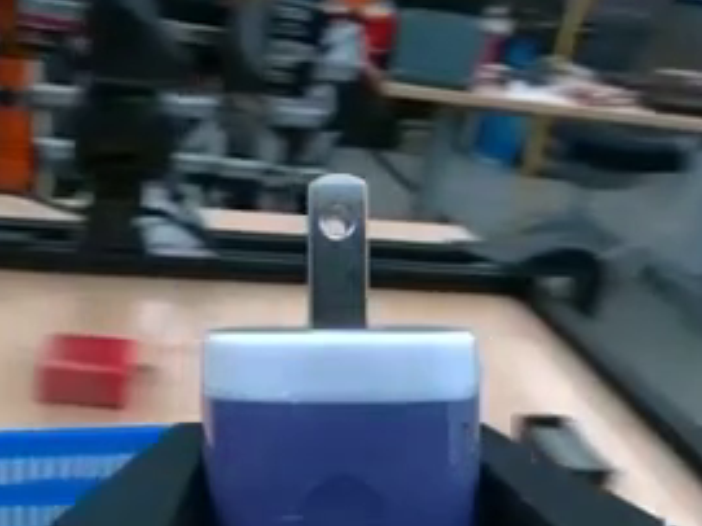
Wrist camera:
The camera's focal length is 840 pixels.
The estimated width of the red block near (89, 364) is 0.05 metres.
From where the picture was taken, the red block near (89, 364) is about 0.50 metres away.
